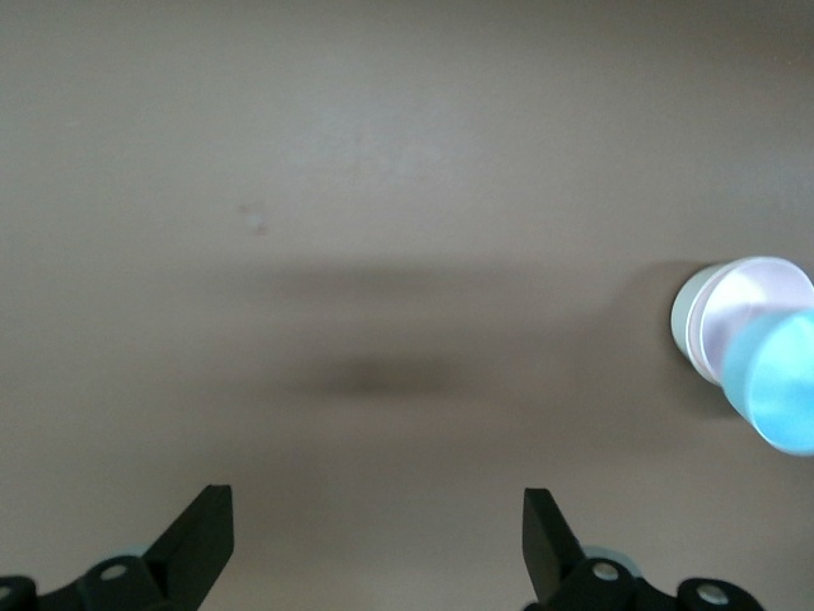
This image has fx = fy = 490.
Project the fingertip-to-blue bowl at pixel (779, 381) vector onto the approach axis: how long is it? In mm, please. Format: JSON
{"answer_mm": 205}
How big is the sideways gap from the hand to the blue bowl at pixel (779, 381), and which way? In mm, please. Format: JSON Use signs: + is right.
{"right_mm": 288}
